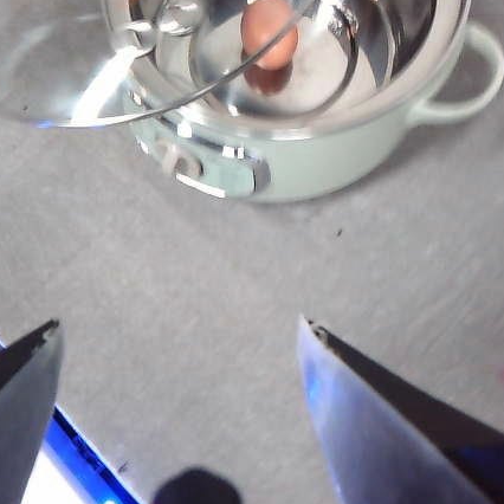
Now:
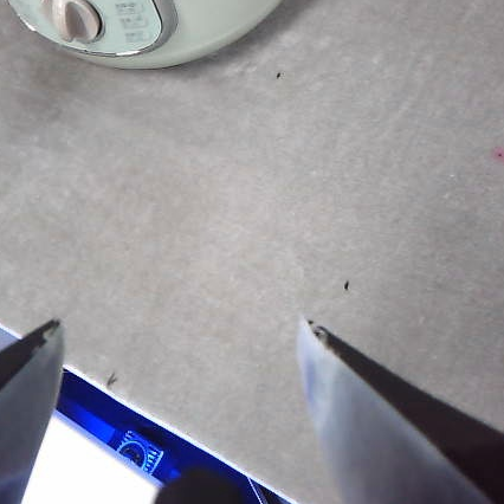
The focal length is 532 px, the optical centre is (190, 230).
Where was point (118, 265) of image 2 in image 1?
[153, 365]
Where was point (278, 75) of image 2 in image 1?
[339, 232]
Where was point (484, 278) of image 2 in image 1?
hidden
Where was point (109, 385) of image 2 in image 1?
[119, 472]
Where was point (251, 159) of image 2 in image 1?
[293, 306]
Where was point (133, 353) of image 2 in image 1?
[145, 450]
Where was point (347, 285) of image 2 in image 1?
hidden
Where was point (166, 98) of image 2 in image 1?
[234, 220]
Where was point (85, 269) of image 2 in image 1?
[123, 359]
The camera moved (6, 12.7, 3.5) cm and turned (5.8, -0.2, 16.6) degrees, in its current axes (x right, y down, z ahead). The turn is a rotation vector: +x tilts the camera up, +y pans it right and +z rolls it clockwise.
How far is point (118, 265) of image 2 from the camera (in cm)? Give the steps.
In image 1: (153, 365)
Lens distortion: small
Without the rotation = (153, 365) rotated by (-5.8, 0.2, -16.6) degrees = (203, 428)
Disparity in y = 428 - 265 = 163 px
Pixels from centre = 428 - 230 = 198 px
Depth = (focal length * move down - pixels from centre * move ahead) / disparity = (532 * 12.7 - 198 * 3.5) / 163 = (6756.4 - 693) / 163 = 6063.4 / 163 = 37.2 cm
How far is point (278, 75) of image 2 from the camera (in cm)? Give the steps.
In image 1: (339, 232)
Lens distortion: small
Without the rotation = (339, 232) rotated by (-5.8, 0.2, -16.6) degrees = (343, 242)
Disparity in y = 242 - 75 = 167 px
Pixels from centre = 242 - 230 = 12 px
Depth = (focal length * move down - pixels from centre * move ahead) / disparity = (532 * 12.7 - 12 * 3.5) / 167 = (6756.4 - 42) / 167 = 6714.4 / 167 = 40.2 cm
